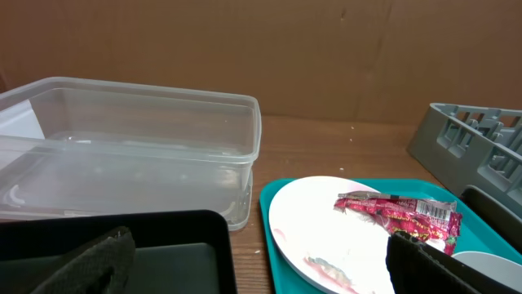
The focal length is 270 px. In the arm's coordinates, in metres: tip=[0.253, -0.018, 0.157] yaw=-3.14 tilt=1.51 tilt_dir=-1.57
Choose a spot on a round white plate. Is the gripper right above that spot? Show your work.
Round white plate: at (316, 232)
Going straight down, the gripper lands: below the image
Offset right in the image ~ 0.085 m
Offset up in the image ~ 0.159 m
Image right, in the arm's axes = (cos(yaw), sin(yaw)) = (cos(-3.14), sin(-3.14)) = (-1.000, -0.002)
Image up, in the arm's axes = (-sin(yaw), cos(yaw)) = (0.002, -1.000)
Move = offset right * image right + offset up * image up = 0.085 * (-1.000, -0.002) + 0.159 * (0.002, -1.000) = (-0.085, -0.159) m
Target = tip + move = (0.253, -0.018) + (-0.085, -0.159) = (0.168, -0.177) m
Distance to move = sqrt((-0.085)**2 + (-0.159)**2) = 0.180 m
Lined up (within 0.02 m)? 0.180 >= 0.02, so no
